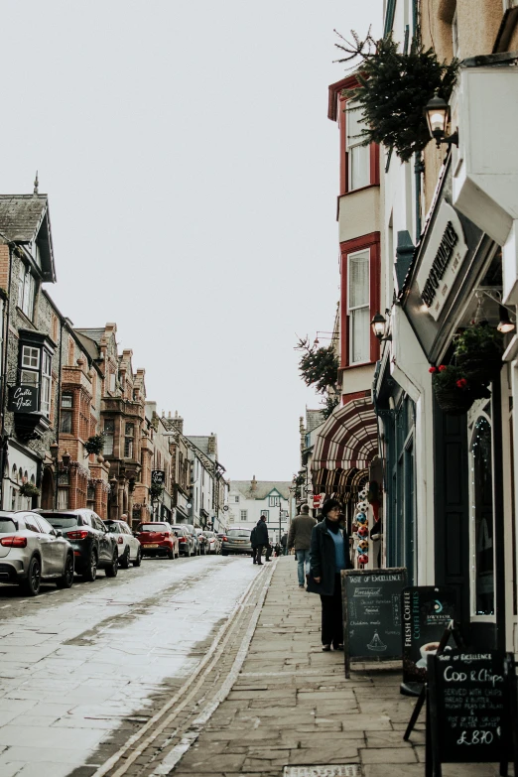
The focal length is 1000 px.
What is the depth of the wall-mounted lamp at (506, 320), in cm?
719.1
